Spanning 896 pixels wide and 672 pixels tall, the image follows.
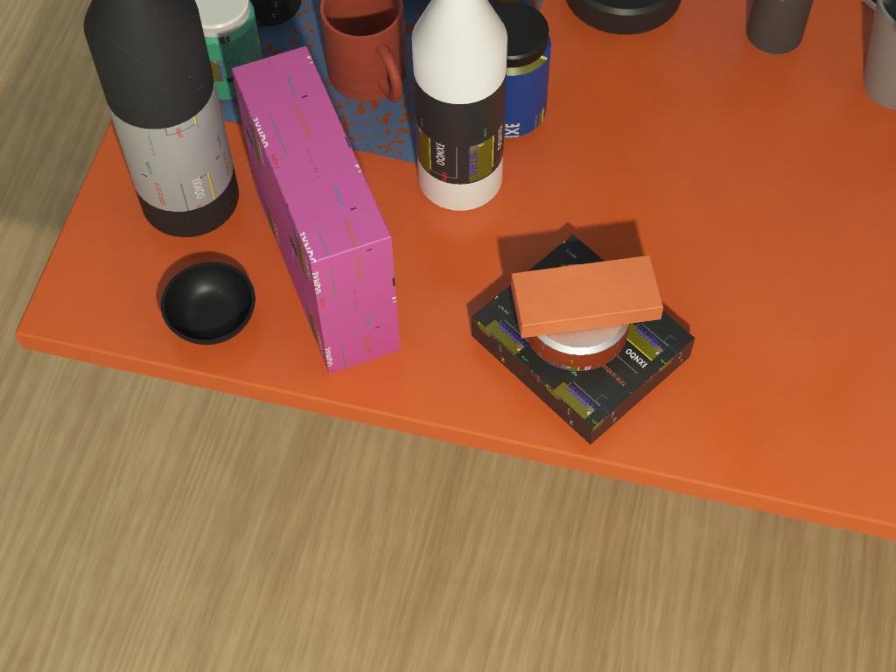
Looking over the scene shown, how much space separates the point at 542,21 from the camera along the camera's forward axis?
129.6 centimetres

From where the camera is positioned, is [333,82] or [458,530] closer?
[333,82]

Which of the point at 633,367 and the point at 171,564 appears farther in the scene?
the point at 171,564

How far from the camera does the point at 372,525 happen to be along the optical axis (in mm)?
1872

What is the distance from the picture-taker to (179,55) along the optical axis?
3.721 ft

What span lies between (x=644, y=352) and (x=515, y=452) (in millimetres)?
134

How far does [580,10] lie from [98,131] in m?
0.982

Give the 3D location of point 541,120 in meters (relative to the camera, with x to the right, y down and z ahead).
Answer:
(0.085, -0.197, 1.371)

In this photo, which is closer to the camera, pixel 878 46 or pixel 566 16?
pixel 878 46

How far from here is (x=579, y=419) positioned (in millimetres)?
1204

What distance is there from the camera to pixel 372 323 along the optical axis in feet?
3.976

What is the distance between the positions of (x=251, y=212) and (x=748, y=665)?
852 mm

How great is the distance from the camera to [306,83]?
3.903 ft

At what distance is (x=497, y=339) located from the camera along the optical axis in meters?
1.233

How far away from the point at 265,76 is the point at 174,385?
0.852 meters

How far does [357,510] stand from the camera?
1.882 metres

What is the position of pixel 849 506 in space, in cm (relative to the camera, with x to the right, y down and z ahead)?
(31.8, 13.5, 119.2)
